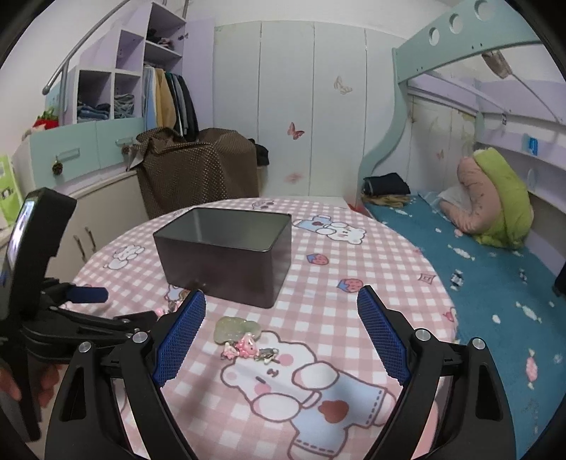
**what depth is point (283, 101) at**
140 cm.

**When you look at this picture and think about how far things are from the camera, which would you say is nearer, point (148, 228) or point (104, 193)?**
Point (148, 228).

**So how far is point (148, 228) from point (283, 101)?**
142 cm.

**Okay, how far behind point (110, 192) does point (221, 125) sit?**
76 cm.

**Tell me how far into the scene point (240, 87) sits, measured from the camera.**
137 cm.

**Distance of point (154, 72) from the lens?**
88 cm.

